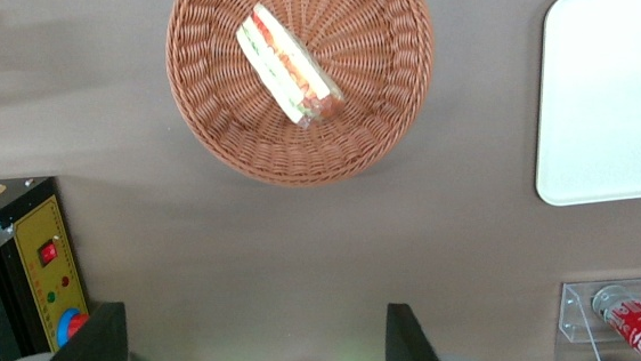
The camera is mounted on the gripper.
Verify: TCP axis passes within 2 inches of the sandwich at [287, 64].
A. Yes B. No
B.
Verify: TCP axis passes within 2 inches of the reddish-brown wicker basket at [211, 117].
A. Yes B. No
B.
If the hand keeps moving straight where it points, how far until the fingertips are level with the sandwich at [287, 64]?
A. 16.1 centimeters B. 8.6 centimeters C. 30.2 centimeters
C.
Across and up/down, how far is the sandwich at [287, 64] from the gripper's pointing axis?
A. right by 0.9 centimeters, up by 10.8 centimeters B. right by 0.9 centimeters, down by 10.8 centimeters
A.
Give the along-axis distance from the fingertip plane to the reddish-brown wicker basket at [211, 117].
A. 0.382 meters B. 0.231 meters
A.
